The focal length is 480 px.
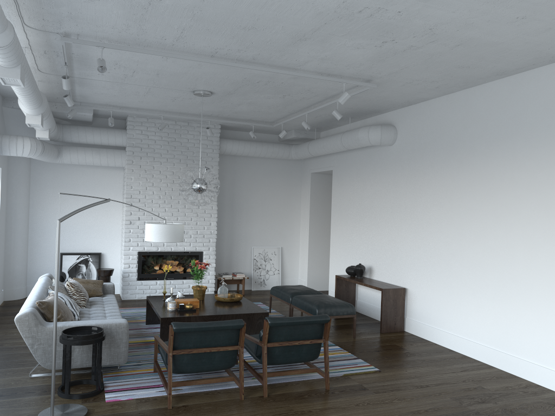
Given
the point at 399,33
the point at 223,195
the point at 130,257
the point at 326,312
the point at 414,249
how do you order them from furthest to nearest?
1. the point at 223,195
2. the point at 130,257
3. the point at 414,249
4. the point at 326,312
5. the point at 399,33

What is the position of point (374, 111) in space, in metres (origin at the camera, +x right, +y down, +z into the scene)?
(1.49, -1.48, 7.41)

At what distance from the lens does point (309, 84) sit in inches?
233

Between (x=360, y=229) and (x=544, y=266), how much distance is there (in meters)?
3.50

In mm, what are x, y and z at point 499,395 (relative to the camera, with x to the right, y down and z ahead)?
(2080, 1756, 4494)

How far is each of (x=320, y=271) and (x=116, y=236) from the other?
13.5 feet

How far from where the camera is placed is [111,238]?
8.85 m

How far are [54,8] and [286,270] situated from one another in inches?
284

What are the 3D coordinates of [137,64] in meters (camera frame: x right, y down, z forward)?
(-1.55, -1.59, 5.31)

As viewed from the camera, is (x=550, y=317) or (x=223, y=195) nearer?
(x=550, y=317)

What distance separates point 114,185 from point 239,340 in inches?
219

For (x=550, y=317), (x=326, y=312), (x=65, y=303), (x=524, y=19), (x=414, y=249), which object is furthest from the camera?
(x=414, y=249)

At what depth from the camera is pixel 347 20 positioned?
12.8 ft

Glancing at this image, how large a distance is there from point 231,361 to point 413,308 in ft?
10.9

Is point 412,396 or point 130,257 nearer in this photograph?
point 412,396

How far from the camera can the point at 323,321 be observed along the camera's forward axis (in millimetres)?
4462

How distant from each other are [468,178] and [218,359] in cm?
366

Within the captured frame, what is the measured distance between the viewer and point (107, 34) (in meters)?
4.41

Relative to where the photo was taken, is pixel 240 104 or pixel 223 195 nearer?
pixel 240 104

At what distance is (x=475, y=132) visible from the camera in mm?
5736

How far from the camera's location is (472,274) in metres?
5.70

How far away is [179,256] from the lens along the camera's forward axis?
8.74m

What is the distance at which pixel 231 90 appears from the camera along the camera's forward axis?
638cm
